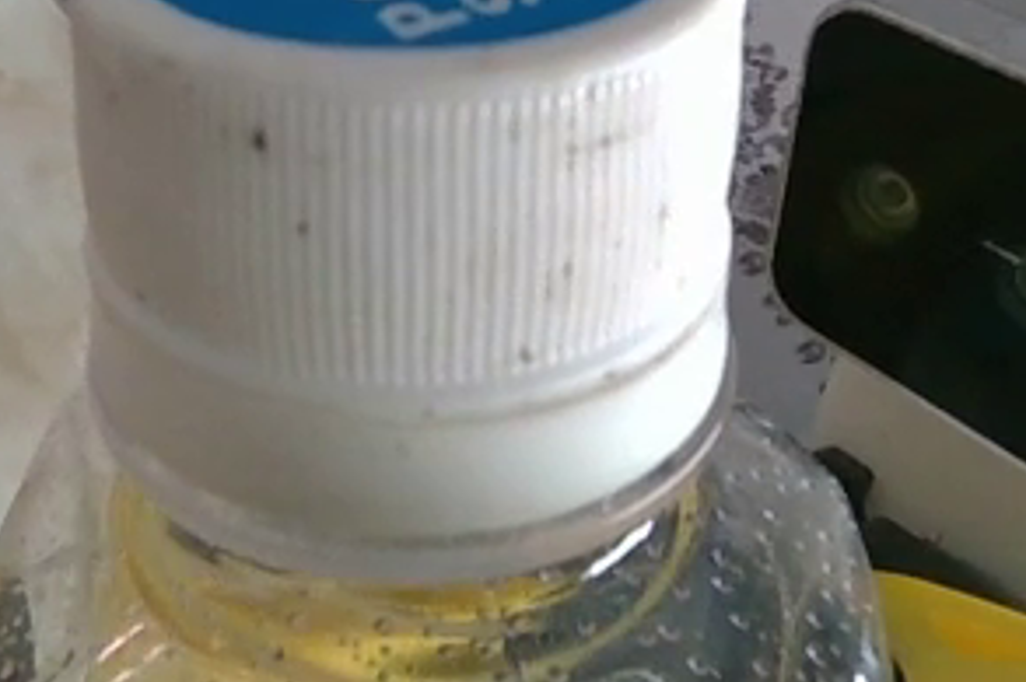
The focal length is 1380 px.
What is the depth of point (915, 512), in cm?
17.7
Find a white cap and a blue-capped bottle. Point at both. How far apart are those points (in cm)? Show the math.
White cap: pixel (411, 103), depth ≈ 5.2 cm
Blue-capped bottle: pixel (411, 627), depth ≈ 6.0 cm
Gap across the image ≈ 2.3 cm
Depth gap = 6.0 - 5.2 = 0.8 cm
Distance = sqrt(gap across the image^2 + depth gap^2) = sqrt(2.3^2 + 0.8^2) = 2.4 cm
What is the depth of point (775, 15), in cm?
62.5
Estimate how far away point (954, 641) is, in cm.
8.0
